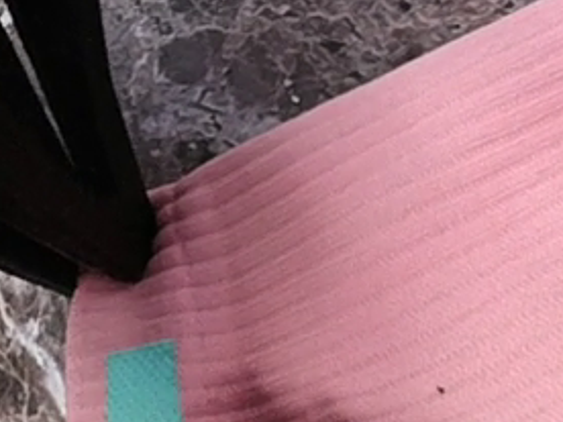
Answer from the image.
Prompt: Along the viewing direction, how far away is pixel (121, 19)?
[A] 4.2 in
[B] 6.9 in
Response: [B] 6.9 in

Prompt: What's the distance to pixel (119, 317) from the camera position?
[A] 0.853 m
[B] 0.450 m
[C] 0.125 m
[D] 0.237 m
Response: [C] 0.125 m

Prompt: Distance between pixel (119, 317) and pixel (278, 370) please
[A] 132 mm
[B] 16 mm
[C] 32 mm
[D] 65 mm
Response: [C] 32 mm

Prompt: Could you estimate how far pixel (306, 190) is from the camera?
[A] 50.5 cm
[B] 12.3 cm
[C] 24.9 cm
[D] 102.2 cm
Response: [B] 12.3 cm

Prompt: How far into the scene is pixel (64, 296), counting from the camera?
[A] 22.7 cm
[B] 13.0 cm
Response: [B] 13.0 cm

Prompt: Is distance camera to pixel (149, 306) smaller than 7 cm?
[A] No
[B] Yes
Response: [A] No

